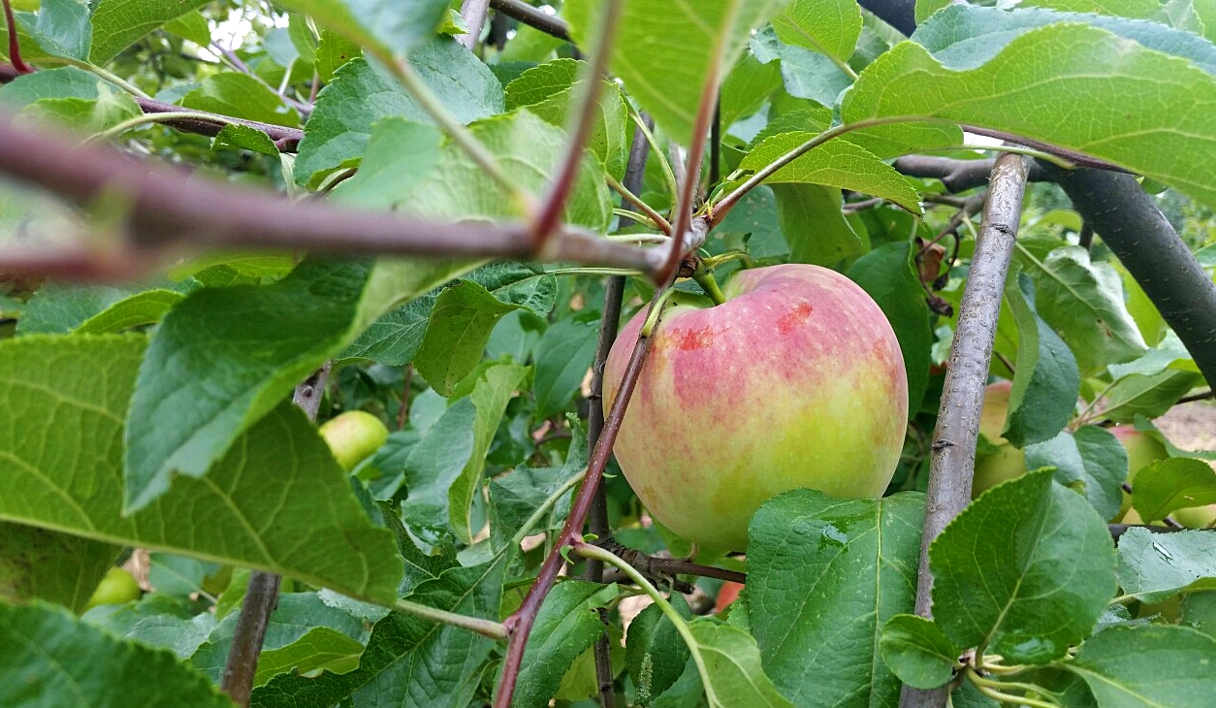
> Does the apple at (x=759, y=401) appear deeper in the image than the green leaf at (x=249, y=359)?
yes
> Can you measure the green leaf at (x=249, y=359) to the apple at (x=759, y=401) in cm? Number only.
14.0
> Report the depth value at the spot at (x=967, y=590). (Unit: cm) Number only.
23.0
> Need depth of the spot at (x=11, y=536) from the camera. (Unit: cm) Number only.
21.3
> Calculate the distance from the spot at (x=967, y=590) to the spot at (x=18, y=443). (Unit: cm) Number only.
19.8
